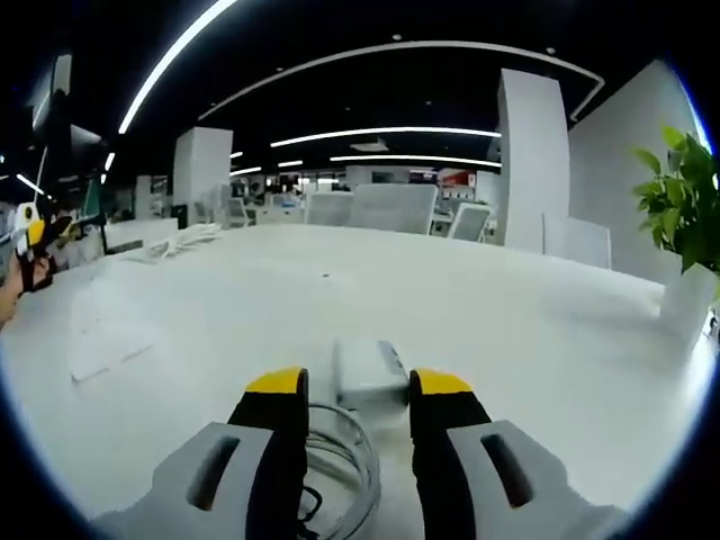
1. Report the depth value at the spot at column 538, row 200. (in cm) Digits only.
180.6
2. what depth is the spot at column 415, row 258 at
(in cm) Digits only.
48.5
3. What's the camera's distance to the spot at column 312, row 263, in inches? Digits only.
16.5
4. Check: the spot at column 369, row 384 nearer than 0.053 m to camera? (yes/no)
No
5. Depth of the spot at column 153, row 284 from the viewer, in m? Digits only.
0.275
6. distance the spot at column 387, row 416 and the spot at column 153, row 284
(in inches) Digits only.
15.2
